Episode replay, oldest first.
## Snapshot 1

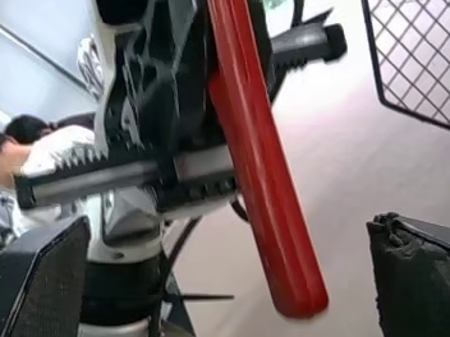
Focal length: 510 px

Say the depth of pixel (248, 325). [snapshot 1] 407 mm
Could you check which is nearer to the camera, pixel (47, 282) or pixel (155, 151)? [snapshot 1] pixel (47, 282)
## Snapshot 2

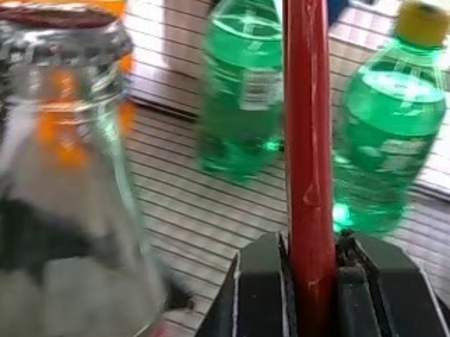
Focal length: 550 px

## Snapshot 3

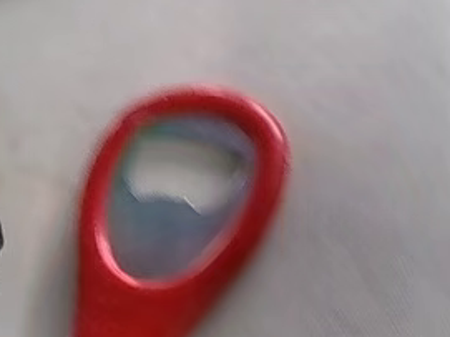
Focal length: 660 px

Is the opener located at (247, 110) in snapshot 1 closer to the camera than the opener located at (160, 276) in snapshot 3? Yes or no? yes
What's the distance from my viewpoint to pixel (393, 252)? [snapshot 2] 77 mm
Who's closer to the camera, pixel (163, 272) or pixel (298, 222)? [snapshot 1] pixel (298, 222)
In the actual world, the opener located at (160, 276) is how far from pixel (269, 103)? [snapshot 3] 45 mm
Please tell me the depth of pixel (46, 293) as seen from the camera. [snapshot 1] 74 mm
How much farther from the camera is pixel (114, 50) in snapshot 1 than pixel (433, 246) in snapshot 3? 65 mm
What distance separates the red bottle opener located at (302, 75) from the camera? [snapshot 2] 79 mm
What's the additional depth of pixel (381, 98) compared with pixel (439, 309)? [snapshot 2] 272 mm
